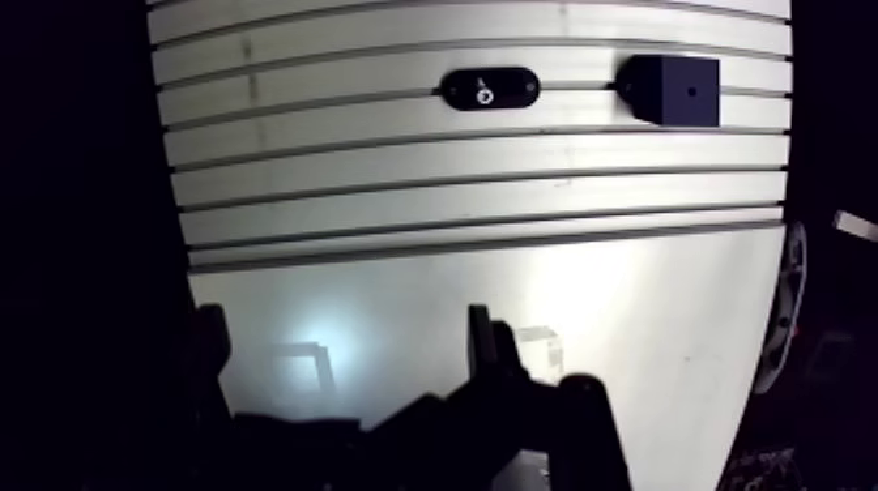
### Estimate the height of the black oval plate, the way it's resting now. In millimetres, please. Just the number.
43

